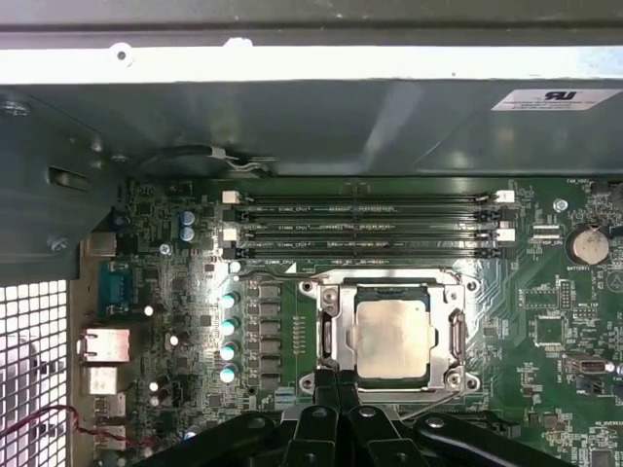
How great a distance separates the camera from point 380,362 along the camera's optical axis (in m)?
0.212

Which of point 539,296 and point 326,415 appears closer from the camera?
point 326,415

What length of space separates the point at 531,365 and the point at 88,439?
0.246 metres

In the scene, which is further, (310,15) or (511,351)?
(511,351)

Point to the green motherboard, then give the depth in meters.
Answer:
(544, 331), 0.220 meters

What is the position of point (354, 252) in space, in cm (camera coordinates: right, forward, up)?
(2.6, 22.0, -0.8)

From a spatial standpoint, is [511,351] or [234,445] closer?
[234,445]

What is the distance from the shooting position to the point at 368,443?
9.5 centimetres

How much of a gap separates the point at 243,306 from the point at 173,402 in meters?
0.065

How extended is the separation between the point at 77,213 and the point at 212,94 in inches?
3.37

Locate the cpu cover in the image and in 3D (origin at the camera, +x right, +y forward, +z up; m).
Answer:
(454, 335), at (0.081, 0.214, -0.054)

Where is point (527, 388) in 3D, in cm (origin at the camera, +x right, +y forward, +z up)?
(12.5, 21.8, -8.6)

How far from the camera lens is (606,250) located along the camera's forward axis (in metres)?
0.214

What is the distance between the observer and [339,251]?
8.66 inches

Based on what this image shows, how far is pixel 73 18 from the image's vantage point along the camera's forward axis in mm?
74

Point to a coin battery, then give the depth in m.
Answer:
(588, 244), 0.214 m

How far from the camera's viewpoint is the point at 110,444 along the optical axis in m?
0.206

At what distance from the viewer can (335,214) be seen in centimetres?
22.1

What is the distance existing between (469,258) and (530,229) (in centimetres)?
3.9

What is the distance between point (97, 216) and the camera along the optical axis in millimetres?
172
